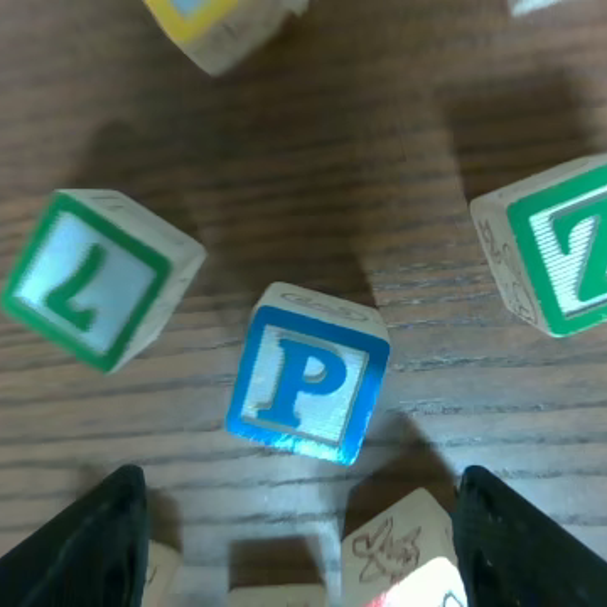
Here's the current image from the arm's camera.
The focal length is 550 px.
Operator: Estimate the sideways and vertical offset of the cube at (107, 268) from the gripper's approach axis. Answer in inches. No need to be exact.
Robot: left: 2; up: 1
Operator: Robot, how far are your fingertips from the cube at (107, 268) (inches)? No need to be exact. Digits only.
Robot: 2
